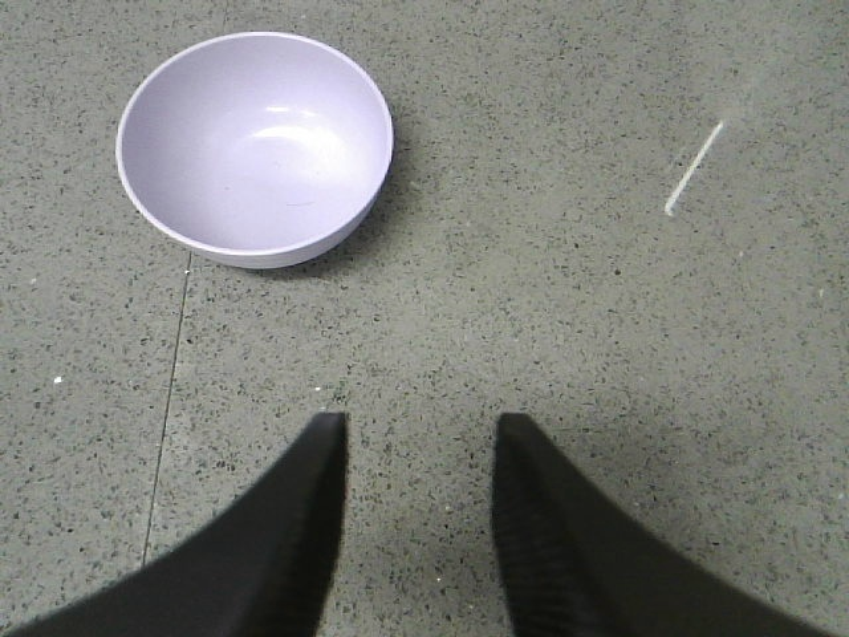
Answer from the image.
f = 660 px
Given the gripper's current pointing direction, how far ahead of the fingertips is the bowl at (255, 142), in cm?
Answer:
about 28.1 centimeters
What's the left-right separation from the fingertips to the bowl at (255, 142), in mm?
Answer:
left by 91 millimeters
